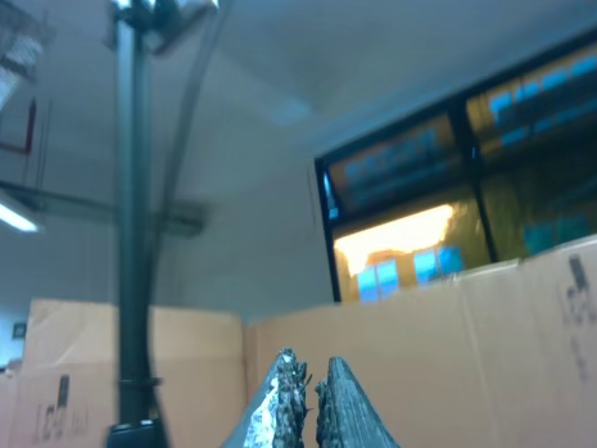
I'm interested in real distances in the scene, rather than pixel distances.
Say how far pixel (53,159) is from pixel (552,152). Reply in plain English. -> About 3.96 meters.
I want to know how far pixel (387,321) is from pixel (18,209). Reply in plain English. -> Estimated: 3.56 meters.
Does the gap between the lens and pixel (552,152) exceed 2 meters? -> Yes.
